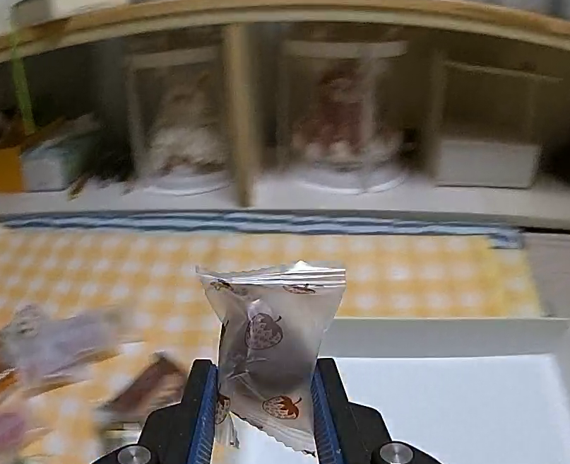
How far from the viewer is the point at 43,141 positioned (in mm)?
672

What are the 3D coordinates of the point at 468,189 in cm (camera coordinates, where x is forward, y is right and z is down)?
(62.9, 28.2, -6.8)

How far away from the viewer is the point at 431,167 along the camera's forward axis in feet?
2.12

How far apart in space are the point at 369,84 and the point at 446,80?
0.475 feet

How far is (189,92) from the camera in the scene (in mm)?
601

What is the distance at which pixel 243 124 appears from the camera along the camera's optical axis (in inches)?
20.79

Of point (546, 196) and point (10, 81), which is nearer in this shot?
point (546, 196)

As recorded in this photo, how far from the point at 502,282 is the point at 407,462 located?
1.461 feet

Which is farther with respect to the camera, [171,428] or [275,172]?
[275,172]

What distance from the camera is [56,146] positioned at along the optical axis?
66.3 centimetres

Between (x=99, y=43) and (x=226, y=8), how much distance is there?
421 mm

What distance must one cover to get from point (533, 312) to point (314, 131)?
39.4cm

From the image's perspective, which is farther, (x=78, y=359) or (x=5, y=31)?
(x=5, y=31)

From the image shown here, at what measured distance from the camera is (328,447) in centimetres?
8.3

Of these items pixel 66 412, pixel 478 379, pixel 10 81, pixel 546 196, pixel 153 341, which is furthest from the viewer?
pixel 10 81

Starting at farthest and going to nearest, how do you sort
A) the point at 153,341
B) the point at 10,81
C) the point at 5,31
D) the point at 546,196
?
the point at 10,81, the point at 546,196, the point at 5,31, the point at 153,341

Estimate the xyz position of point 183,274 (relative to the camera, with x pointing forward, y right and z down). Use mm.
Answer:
(483, -115, 48)

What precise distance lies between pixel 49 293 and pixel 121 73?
488 mm

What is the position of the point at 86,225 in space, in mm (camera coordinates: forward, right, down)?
(556, -271, -11)

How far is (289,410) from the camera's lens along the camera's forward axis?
11.8 centimetres

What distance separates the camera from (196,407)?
9.1 centimetres

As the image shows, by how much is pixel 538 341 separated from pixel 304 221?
31.3 centimetres

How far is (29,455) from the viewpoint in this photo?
0.29 m
